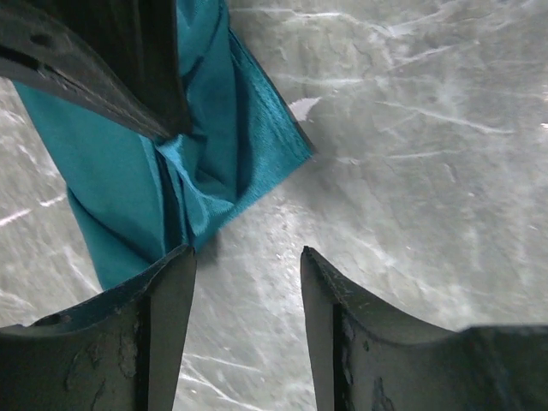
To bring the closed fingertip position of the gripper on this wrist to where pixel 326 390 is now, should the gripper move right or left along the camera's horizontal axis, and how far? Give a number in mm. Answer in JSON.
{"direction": "right", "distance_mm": 24}

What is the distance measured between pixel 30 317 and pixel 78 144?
0.575 ft

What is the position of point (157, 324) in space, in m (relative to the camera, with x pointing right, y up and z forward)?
(-0.029, -0.030, 0.092)

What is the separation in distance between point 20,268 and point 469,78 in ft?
1.088

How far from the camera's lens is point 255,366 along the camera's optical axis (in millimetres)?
230

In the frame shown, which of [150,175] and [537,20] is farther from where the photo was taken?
[150,175]

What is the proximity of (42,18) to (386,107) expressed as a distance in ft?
0.440

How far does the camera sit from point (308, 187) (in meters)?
0.190

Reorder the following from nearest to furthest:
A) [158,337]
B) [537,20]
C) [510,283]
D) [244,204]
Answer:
[158,337], [537,20], [510,283], [244,204]

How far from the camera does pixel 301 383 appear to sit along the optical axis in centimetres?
22.1

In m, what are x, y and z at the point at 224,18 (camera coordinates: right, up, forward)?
(-0.024, 0.089, 0.176)

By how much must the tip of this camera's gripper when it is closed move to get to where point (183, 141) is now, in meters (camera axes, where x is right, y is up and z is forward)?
(-0.028, 0.046, 0.010)

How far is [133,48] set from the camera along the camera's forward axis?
126mm

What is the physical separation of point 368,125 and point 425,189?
39 mm

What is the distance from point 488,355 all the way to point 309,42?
16.5cm

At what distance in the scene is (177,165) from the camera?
6.32 inches

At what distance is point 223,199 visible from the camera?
0.634 ft

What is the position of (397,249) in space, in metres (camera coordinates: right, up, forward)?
(0.060, -0.021, 0.182)

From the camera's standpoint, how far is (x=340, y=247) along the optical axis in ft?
0.629

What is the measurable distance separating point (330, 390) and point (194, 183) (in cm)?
12.2

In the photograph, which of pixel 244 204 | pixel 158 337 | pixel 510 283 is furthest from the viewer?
pixel 244 204

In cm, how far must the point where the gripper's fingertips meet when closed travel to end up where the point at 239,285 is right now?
7.7

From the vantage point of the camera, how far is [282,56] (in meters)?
0.178

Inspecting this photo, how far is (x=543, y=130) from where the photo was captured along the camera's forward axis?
150mm

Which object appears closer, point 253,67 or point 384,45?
point 384,45

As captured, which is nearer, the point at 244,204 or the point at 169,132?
the point at 169,132

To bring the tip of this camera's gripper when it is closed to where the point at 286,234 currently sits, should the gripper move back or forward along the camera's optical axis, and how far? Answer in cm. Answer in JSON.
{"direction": "forward", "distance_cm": 5.1}
